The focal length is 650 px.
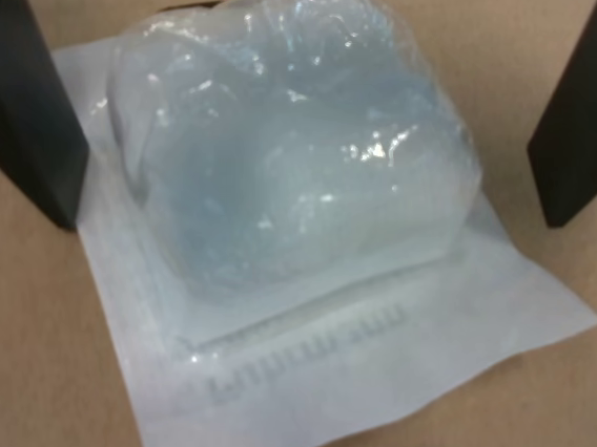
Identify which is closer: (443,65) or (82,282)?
(82,282)

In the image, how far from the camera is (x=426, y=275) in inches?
4.66

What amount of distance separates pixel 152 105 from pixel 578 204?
7.6cm

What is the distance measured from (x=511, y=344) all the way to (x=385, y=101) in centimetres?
5.1

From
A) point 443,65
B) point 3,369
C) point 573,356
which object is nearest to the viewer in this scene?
point 3,369

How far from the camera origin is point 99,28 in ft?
0.442

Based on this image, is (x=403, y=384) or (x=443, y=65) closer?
(x=403, y=384)

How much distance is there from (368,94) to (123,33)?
52mm

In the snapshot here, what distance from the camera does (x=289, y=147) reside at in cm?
11.0

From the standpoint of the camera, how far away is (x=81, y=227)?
0.112 m

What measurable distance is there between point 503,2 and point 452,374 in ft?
0.315

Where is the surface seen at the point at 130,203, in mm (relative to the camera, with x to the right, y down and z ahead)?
(-29, -4, 112)

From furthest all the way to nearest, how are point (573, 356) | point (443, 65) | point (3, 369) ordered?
point (443, 65)
point (573, 356)
point (3, 369)

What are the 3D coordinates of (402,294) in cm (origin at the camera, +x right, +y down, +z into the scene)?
(1.8, 1.3, 11.5)

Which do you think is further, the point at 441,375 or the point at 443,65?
the point at 443,65

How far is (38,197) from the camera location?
0.338ft

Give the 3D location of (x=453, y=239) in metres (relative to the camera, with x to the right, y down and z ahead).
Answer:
(0.030, 0.003, 0.124)

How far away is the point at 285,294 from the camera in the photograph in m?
0.108

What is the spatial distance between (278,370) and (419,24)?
0.299 feet

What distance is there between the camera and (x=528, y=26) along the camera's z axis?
160 mm

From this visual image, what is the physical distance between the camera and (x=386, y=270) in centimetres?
11.5

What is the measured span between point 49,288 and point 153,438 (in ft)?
0.101

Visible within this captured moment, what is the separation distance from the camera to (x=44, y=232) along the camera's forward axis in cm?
11.4
